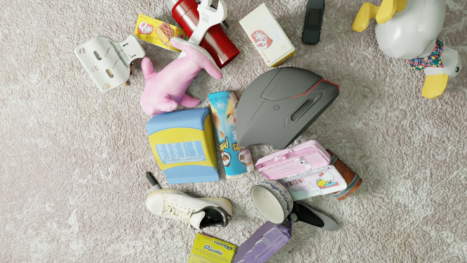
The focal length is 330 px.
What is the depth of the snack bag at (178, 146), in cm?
90.7
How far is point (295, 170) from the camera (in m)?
0.82
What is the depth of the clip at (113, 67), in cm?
82.1
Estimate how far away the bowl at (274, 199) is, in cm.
86.3
